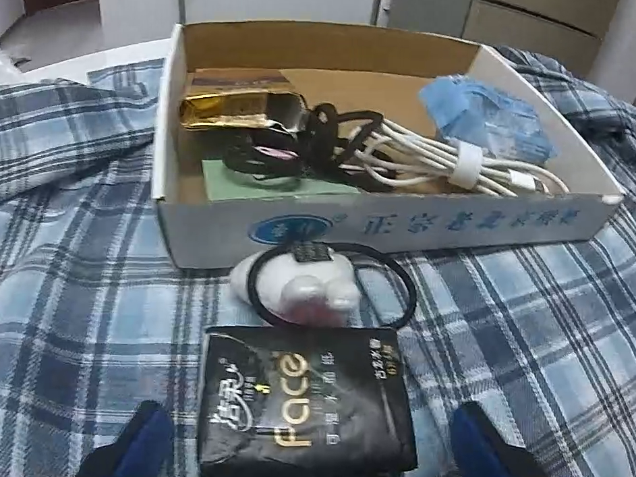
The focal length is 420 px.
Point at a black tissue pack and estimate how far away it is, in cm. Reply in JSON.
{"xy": [290, 403], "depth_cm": 11.7}
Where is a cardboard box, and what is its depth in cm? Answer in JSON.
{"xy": [346, 65], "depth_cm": 27.8}
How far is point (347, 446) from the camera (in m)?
0.113
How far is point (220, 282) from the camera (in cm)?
16.5
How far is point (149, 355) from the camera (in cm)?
14.3
